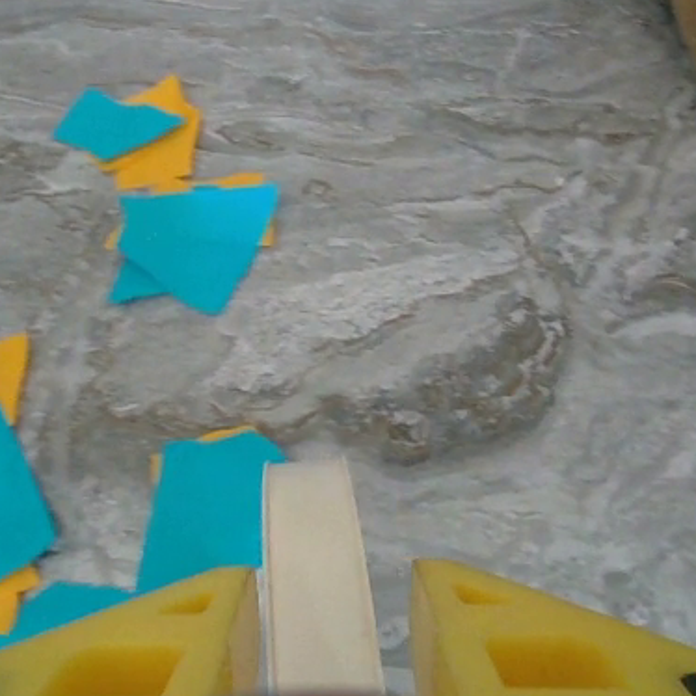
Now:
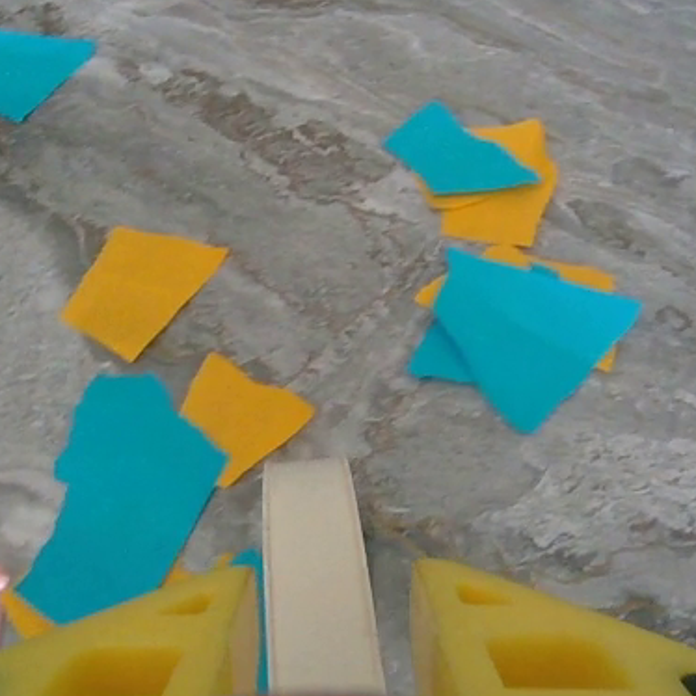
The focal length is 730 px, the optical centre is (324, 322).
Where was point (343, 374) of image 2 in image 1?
[61, 325]
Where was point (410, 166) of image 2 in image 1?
[79, 146]
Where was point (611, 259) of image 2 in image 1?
[258, 161]
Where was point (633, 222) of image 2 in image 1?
[270, 127]
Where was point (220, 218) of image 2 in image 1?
out of view
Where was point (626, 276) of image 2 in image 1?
[272, 170]
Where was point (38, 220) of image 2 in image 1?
out of view
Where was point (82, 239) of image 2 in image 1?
out of view
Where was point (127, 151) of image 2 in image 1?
out of view
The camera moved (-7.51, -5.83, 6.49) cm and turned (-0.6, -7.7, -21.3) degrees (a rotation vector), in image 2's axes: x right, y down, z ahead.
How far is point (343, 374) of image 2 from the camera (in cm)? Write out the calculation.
Same point in image 1: (61, 325)
Lens distortion: small
With the camera's turn undone = (61, 325) rotated by (0.6, 7.7, 21.3) degrees = (182, 243)
Shift in x = 182 - 343 = -161 px
Pixels from centre = 182 - 324 = -142 px
Depth = (focal length * move right - pixels from centre * move ahead) / shift = (730 * (-7.51) - (-142) * 6.49) / (-161) = (-5482.3 - (-921.58)) / (-161) = -4560.72 / (-161) = 28.3 cm
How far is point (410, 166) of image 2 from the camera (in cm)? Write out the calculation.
Same point in image 1: (79, 146)
Lens distortion: small
With the camera's turn undone = (79, 146) rotated by (0.6, 7.7, 21.3) degrees = (260, 86)
Shift in x = 260 - 410 = -150 px
Pixels from centre = 260 - 324 = -64 px
Depth = (focal length * move right - pixels from centre * move ahead) / shift = (730 * (-7.51) - (-64) * 6.49) / (-150) = (-5482.3 - (-415.36)) / (-150) = -5066.94 / (-150) = 33.8 cm
